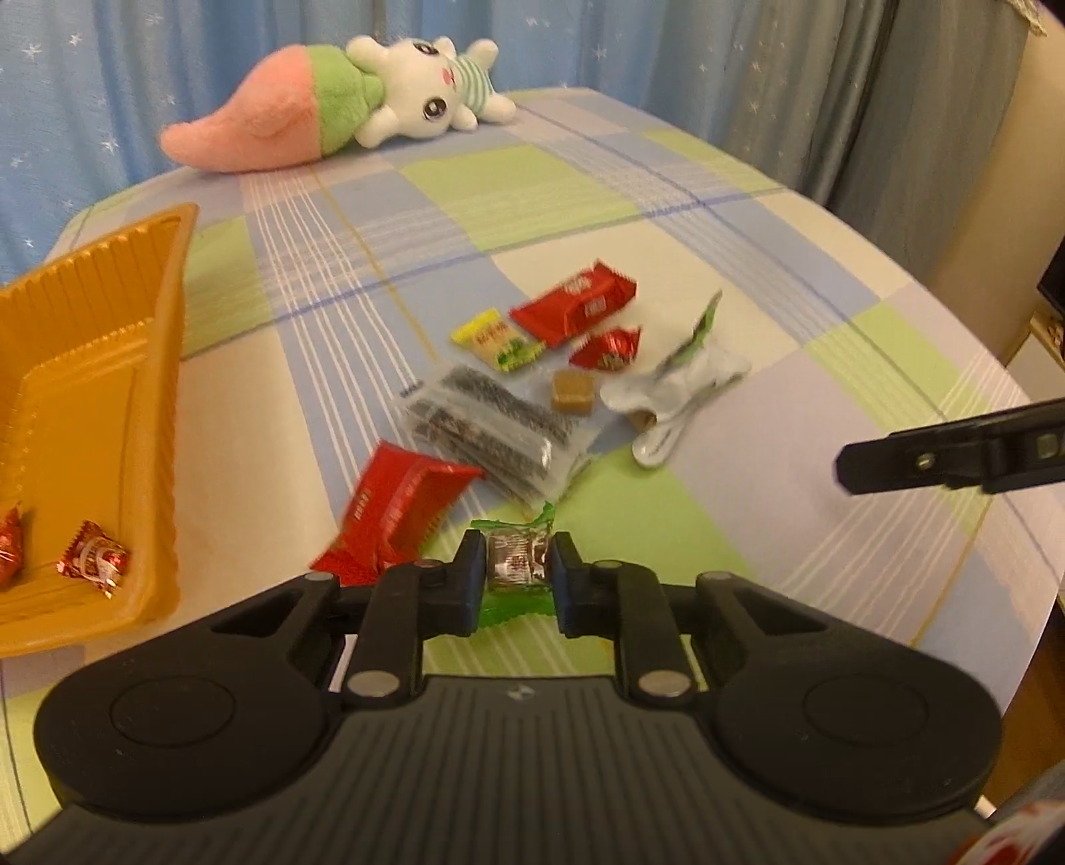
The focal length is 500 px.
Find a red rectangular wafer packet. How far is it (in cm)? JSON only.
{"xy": [575, 303], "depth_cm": 26.0}
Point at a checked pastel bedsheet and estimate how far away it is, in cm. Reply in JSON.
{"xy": [765, 332], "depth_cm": 29.5}
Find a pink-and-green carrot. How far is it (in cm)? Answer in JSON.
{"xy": [347, 100], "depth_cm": 38.0}
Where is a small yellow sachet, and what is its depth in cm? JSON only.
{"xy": [496, 339], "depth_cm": 26.0}
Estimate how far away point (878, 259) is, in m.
0.38
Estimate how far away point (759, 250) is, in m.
0.36
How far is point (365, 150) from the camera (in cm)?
45.3
